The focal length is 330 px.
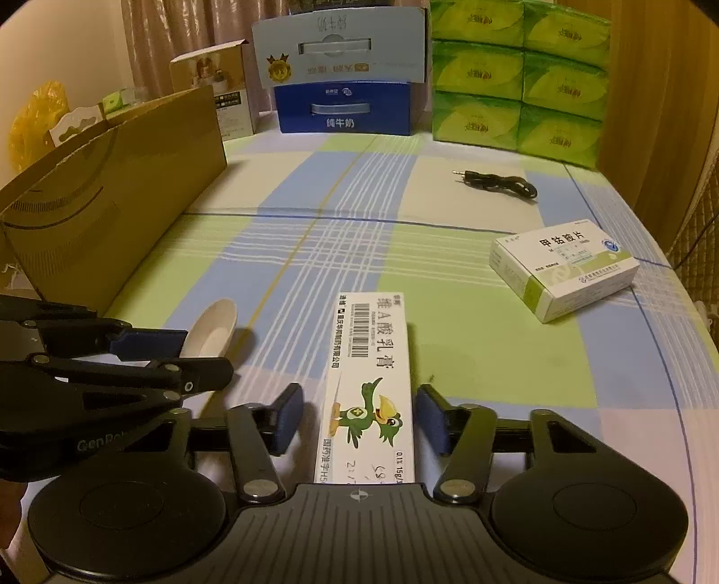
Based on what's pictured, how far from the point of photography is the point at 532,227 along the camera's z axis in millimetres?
287

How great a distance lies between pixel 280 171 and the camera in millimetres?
399

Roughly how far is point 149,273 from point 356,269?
192 millimetres

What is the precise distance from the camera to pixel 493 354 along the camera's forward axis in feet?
0.63

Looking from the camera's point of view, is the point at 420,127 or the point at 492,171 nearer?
the point at 492,171

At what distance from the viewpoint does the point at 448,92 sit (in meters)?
0.40

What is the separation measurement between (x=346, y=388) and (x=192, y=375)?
0.07m

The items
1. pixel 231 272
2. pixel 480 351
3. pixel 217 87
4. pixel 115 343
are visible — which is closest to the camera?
pixel 115 343

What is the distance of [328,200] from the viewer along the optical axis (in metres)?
0.33

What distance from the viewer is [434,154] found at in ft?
1.37

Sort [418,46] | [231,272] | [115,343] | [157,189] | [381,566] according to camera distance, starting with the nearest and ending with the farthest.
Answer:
[381,566] → [115,343] → [231,272] → [157,189] → [418,46]

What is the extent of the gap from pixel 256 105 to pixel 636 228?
643mm

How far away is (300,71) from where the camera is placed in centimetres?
43.1

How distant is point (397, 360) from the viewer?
0.520 ft

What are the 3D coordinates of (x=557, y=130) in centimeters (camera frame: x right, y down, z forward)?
(29.0, -26.2, 37.5)

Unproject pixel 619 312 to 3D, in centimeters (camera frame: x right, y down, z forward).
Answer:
(20.6, 0.1, 20.6)

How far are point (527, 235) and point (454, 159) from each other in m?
0.22

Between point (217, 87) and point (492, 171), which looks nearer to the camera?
point (492, 171)

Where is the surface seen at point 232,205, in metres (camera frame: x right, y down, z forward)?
(-0.141, -0.118, 0.345)

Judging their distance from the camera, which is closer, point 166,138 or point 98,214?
point 98,214

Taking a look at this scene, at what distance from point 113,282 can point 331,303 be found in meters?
0.20

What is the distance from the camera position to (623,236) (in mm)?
278
